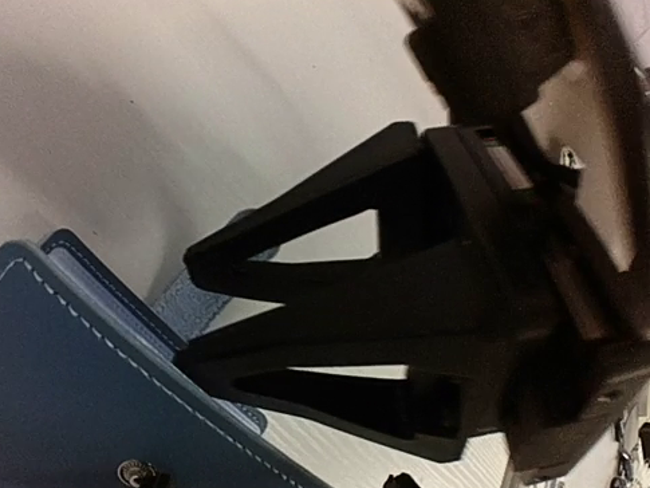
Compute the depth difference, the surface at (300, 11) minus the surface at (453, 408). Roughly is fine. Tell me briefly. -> By about 6 inches.
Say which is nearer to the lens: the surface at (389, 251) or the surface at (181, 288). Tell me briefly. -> The surface at (389, 251), I think.
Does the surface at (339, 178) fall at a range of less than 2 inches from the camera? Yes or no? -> no
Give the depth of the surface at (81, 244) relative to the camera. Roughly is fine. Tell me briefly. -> Roughly 5 inches.
